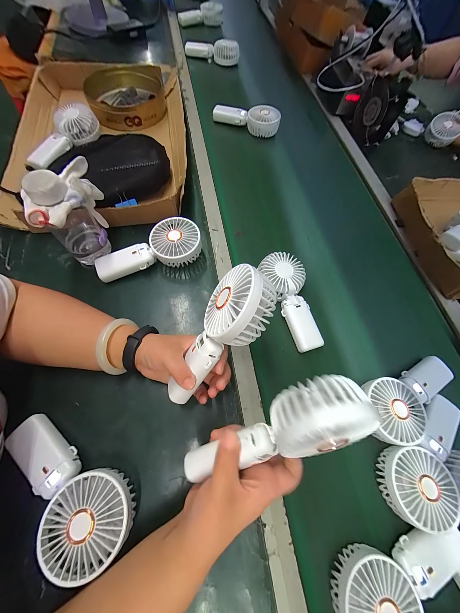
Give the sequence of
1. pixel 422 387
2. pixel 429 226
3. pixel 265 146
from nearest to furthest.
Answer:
pixel 422 387, pixel 429 226, pixel 265 146

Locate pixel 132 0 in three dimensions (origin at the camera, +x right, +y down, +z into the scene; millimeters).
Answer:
(-305, -955, 687)

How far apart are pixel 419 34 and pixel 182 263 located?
0.848 meters

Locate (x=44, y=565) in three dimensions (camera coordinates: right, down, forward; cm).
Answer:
(-18.0, 25.2, 21.4)

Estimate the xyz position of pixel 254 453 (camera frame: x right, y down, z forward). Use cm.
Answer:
(2.2, 13.5, 20.1)

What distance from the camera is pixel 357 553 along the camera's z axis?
10.20 inches

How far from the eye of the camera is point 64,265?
0.391 m

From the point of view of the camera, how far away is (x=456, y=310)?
1.416 feet

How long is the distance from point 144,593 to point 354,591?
0.217m

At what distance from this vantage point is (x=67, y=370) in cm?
30.9

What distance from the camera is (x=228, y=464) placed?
0.613 ft

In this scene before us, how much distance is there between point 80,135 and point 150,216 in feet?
0.868

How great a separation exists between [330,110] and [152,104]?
21.24 inches

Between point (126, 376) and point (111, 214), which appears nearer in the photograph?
point (126, 376)

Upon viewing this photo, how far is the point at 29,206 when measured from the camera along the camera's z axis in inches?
11.19

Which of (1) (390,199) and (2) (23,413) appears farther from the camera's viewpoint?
(1) (390,199)

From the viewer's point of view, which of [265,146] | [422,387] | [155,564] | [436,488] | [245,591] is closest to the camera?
[155,564]

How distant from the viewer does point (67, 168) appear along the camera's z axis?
0.311 m

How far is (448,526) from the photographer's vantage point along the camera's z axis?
26.4 centimetres

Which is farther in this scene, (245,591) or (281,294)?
(281,294)

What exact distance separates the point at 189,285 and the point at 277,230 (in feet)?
2.316

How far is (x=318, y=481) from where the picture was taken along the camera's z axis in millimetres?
341

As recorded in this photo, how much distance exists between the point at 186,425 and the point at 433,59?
4.158 ft
